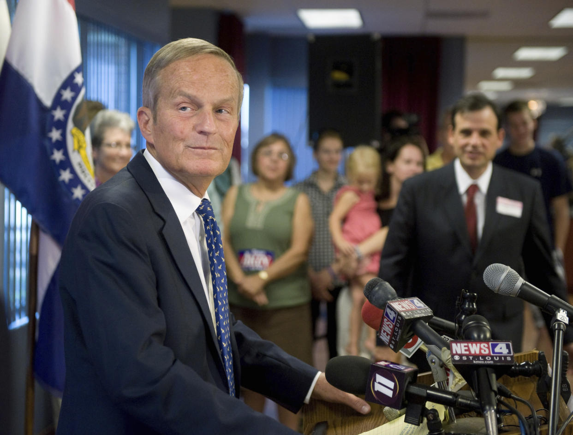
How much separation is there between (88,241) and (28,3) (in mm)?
1587

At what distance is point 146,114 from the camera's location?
1.23m

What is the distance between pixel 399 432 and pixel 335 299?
2.99 meters

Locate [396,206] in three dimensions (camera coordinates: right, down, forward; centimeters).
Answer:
(45, -5, 241)

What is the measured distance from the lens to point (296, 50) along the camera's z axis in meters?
8.65

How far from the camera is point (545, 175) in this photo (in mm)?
4430

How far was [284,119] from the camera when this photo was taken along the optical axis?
8883 mm

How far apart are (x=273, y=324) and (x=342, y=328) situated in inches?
24.5

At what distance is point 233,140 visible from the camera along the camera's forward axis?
1315mm

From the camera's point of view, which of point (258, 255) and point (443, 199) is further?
point (258, 255)

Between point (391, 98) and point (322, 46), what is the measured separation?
2858mm

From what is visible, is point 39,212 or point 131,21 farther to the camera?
point 131,21

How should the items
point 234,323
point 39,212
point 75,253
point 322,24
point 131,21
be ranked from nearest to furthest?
point 75,253, point 234,323, point 39,212, point 131,21, point 322,24

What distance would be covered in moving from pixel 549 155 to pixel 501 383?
3.62 m

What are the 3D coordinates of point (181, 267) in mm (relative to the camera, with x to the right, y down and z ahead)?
(-196, 94, 1097)

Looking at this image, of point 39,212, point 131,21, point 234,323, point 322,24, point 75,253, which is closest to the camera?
point 75,253

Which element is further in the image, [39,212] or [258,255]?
[258,255]

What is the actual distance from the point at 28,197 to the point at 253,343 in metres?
1.27

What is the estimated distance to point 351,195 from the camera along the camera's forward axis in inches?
149

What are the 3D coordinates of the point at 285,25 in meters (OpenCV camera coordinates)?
(-0.01, -2.58, 7.88)

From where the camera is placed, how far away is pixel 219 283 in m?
1.25

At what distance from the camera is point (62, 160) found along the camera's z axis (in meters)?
2.26

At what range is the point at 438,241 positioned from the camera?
90.4 inches
